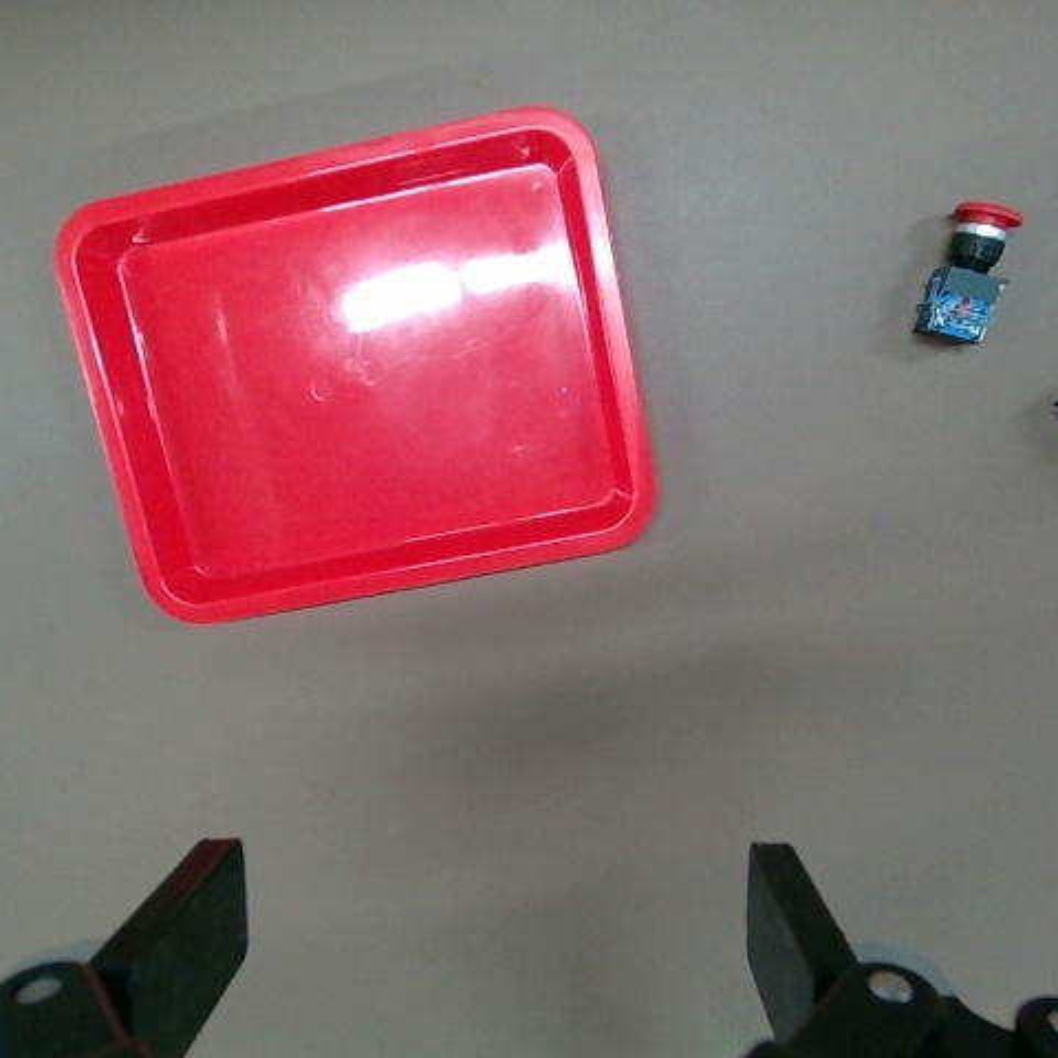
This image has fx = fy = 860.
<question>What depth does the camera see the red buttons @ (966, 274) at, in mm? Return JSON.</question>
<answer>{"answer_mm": 496}</answer>
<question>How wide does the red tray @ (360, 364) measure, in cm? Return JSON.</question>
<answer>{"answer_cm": 33}</answer>
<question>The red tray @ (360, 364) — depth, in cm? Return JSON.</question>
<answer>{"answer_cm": 54}</answer>
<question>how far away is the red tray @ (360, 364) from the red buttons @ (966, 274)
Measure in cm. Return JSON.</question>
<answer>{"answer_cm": 37}</answer>
